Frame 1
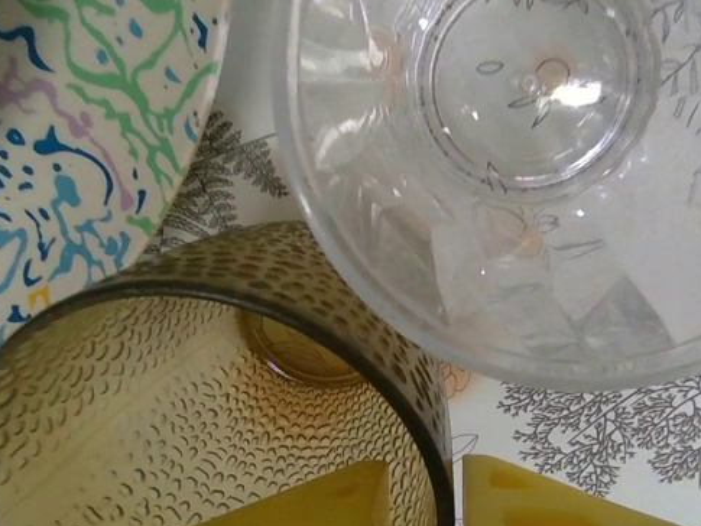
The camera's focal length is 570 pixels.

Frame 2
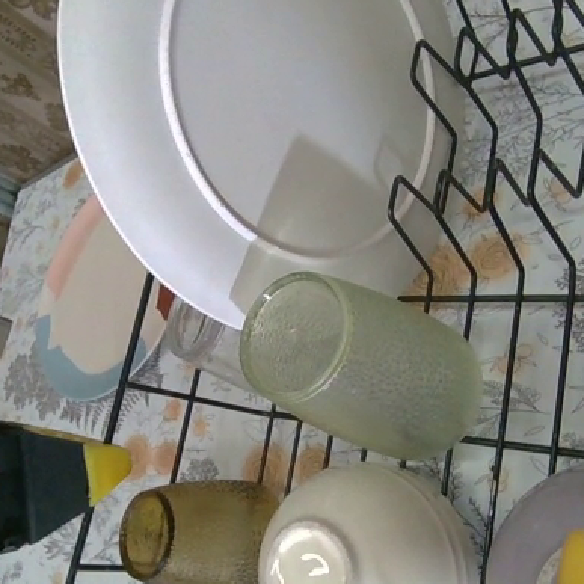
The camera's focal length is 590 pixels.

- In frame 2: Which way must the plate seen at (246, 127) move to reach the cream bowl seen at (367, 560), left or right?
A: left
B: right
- B: right
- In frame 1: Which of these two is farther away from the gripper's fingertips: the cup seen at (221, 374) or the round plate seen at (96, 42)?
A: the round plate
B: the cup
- A: the round plate
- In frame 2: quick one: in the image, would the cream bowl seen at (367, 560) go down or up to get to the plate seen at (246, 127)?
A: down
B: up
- B: up
